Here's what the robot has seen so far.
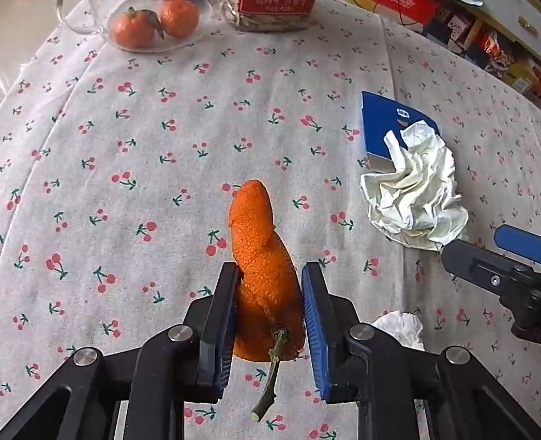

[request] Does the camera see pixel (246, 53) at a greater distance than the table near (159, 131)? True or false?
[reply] True
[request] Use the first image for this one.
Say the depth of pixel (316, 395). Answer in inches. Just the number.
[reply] 7.1
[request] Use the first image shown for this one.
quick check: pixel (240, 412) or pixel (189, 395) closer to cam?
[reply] pixel (189, 395)
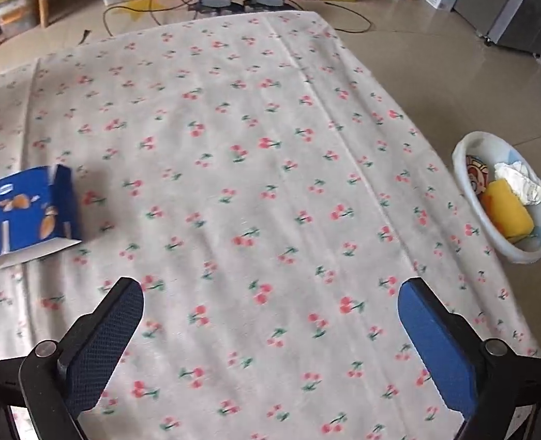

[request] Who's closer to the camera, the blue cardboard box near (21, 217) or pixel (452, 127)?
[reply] blue cardboard box near (21, 217)
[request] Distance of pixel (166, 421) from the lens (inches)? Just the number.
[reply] 6.8
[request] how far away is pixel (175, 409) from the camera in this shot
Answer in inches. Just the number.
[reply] 6.9
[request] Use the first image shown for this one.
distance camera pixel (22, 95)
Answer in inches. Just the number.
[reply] 8.0
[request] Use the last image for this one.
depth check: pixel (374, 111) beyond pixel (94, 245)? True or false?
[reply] True
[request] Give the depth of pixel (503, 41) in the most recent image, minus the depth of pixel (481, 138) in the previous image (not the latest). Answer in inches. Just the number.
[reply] 32.1
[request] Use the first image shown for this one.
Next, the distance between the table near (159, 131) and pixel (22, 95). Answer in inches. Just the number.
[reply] 5.8
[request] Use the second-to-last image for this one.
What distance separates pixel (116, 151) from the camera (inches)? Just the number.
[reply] 8.2
